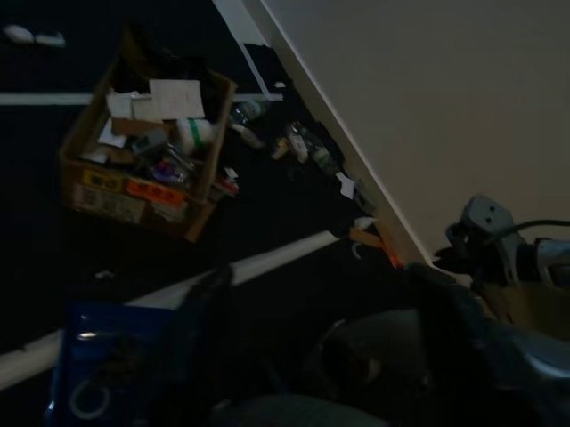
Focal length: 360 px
please estimate depth for the spot at (84, 214)
I need it in meters.
Approx. 0.671 metres
Estimate depth: the spot at (455, 165). I need it in meters.
Approx. 0.888 metres
For this image, determine the depth of the spot at (399, 257). I need it in meters.
Approx. 1.057 metres
What's the camera depth reading for the spot at (231, 33) in meters?
Approx. 1.112 metres
I'd like the distance from the camera to the spot at (388, 257). I need it in meters.
Approx. 1.034 metres
Measure the spot at (455, 165) to the spot at (399, 257), straight line. I need it in meters.
Approx. 0.311 metres
From the camera, how far is the spot at (132, 107) in meters?
Approx. 0.696 metres
